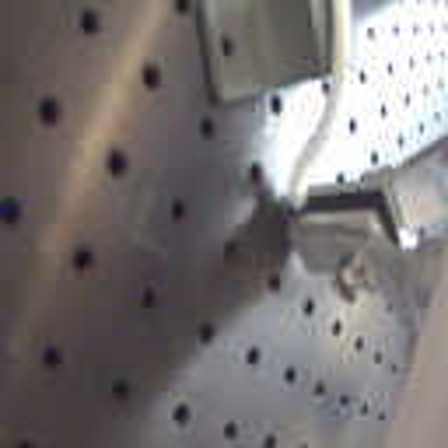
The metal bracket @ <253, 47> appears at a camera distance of 13.3 cm.
